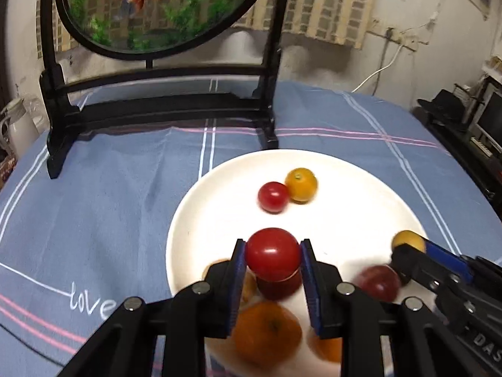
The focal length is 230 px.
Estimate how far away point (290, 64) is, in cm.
90.4
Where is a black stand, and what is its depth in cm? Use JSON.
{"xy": [181, 108], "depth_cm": 30.3}
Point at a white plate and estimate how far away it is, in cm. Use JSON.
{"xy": [354, 216], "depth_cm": 25.1}
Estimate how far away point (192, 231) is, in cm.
19.3
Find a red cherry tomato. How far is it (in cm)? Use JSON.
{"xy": [273, 253], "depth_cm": 10.5}
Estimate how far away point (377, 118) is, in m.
0.44
